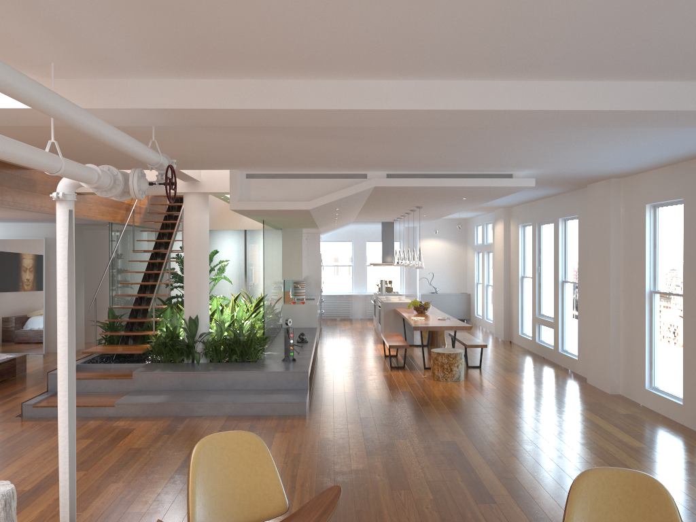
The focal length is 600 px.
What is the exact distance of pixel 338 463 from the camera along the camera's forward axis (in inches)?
201

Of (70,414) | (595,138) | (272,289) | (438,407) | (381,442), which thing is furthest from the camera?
(272,289)

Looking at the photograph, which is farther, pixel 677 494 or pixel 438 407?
pixel 438 407

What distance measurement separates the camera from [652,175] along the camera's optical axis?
267 inches

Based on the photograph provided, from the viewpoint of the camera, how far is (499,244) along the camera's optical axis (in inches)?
494

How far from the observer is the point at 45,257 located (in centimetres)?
1084

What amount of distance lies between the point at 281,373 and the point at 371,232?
9801 millimetres

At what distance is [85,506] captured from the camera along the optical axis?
423 cm

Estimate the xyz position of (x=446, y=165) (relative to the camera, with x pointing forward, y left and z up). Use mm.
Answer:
(6383, -1047, 1011)

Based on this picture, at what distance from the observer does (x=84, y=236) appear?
481 inches

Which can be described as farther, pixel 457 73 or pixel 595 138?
pixel 595 138

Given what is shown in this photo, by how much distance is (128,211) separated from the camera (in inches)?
383

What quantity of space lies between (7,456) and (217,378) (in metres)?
2.40

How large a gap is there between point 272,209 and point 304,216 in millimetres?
1233

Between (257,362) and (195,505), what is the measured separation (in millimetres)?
4644

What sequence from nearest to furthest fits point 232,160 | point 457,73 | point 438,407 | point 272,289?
point 457,73, point 232,160, point 438,407, point 272,289

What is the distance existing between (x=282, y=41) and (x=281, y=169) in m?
3.76

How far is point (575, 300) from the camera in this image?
916cm

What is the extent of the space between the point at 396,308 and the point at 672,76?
28.0ft

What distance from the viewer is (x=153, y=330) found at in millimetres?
8210

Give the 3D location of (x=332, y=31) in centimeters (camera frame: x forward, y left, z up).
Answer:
(279, 7, 106)

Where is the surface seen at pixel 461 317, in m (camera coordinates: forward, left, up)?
(15.78, -2.96, -1.49)

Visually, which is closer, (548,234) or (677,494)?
(677,494)
